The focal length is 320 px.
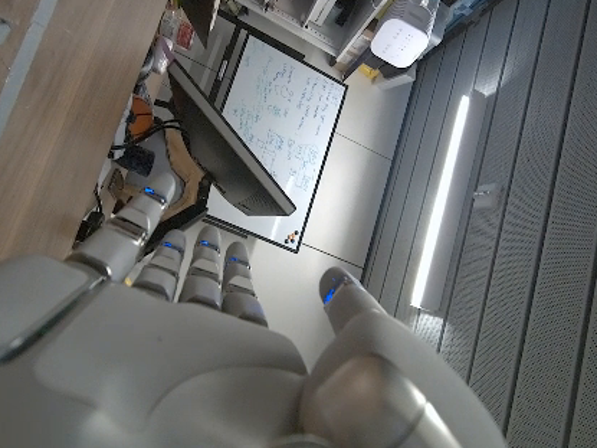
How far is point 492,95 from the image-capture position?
208.6cm

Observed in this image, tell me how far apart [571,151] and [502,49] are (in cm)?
92.9

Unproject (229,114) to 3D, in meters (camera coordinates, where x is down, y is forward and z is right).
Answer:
(-0.672, 2.089, -0.471)

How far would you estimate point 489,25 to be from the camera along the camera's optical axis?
91.97 inches

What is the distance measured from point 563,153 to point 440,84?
4.028 ft

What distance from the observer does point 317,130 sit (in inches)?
90.81

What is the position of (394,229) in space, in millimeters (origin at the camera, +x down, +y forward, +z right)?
(41, 2481, 703)

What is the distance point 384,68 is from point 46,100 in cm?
280.0

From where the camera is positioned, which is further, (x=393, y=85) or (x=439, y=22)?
(x=393, y=85)

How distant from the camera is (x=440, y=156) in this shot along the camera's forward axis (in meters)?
2.310

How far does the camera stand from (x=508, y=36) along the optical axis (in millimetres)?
2149

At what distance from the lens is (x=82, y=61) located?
30.5cm

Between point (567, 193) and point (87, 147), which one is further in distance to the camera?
point (567, 193)

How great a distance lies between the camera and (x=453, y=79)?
2476 mm

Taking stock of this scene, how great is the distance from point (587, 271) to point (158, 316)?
1701 mm

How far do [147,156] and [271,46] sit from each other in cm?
157.9

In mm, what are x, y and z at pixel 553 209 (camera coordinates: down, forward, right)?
(-58, 1538, 1108)

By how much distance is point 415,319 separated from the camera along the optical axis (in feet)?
6.619

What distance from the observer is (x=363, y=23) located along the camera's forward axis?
84.66 inches

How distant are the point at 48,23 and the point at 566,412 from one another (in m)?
1.704

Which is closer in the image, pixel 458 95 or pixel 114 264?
pixel 114 264

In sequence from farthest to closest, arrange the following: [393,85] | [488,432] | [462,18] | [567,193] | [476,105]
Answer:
[393,85], [462,18], [476,105], [567,193], [488,432]

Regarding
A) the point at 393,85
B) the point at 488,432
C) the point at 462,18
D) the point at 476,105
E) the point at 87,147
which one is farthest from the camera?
the point at 393,85
